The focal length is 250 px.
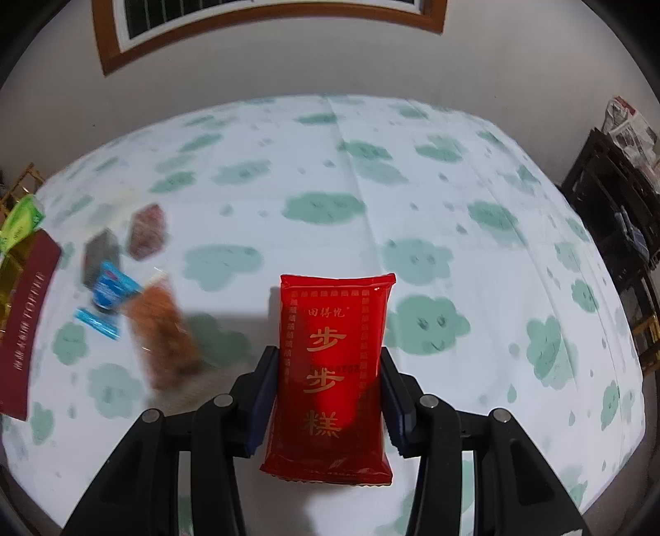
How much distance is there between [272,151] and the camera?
0.27 m

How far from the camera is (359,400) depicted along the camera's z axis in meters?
0.09

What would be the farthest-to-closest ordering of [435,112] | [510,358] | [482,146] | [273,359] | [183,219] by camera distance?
[435,112], [482,146], [183,219], [510,358], [273,359]

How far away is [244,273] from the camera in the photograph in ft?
0.59

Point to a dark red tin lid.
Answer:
(29, 313)

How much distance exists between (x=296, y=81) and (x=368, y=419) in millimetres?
1175

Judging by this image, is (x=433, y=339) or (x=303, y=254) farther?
(x=303, y=254)

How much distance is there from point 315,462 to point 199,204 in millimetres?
237

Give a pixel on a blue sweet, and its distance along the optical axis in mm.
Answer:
(107, 289), 141 mm

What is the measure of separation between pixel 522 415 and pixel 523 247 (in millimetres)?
169

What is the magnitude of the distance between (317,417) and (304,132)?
33.2 cm

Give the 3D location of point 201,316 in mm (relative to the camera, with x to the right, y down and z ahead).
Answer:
(-87, 22, 162)

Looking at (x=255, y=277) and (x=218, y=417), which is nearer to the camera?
(x=218, y=417)

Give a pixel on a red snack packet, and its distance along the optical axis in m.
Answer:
[332,313], 0.113 m

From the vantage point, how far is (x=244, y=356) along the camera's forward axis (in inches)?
5.86

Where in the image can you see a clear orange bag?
[165, 334]

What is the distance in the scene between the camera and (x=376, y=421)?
0.09m

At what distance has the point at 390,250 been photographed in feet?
0.63

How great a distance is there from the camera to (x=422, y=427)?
66 mm

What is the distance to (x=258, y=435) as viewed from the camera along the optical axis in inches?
2.81

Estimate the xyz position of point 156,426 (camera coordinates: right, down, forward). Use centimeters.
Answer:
(-5.3, 4.4, 5.7)
